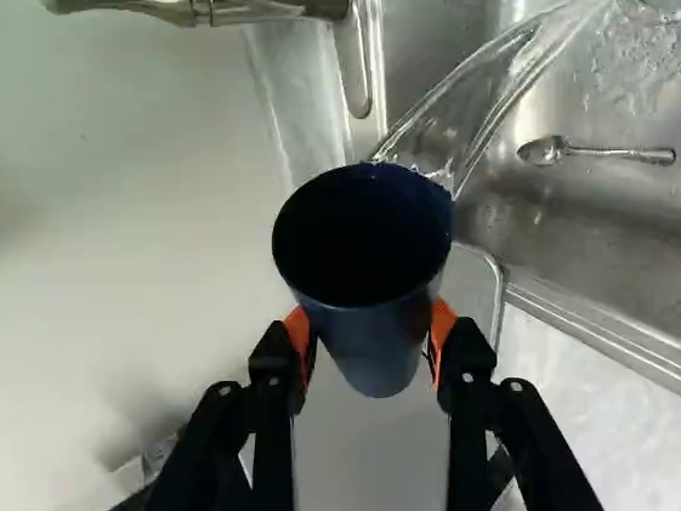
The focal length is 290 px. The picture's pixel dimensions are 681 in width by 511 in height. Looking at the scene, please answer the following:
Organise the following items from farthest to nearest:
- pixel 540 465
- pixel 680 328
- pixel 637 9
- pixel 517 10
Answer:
1. pixel 517 10
2. pixel 637 9
3. pixel 680 328
4. pixel 540 465

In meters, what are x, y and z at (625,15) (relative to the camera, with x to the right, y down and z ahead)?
(0.313, -0.266, 0.280)

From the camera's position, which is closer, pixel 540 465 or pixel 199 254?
pixel 540 465

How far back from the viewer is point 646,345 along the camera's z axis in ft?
0.701

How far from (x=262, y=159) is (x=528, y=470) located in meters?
0.469

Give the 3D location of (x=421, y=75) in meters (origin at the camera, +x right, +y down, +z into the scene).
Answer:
(0.104, -0.230, 0.364)

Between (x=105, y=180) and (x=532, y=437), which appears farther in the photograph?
(x=105, y=180)

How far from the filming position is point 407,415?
0.396m

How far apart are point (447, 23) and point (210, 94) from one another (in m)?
0.314

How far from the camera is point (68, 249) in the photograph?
381 mm

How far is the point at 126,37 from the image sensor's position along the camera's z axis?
335mm

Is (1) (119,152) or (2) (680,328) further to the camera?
(1) (119,152)

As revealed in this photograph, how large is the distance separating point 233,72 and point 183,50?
5.8 centimetres

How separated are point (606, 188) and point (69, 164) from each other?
2.134 ft

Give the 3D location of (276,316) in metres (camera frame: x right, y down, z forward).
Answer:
(-0.126, 0.122, 0.596)

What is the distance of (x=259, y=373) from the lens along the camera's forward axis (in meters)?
0.125

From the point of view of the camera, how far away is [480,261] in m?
0.303

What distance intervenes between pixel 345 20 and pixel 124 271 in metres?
0.426

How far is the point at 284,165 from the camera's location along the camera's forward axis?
18.31 inches

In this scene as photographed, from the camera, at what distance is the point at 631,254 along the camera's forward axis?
27.3cm

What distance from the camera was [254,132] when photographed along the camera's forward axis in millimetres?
443

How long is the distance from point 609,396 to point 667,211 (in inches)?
8.95

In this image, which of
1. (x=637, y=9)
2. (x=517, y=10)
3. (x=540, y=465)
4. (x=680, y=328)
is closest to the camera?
(x=540, y=465)
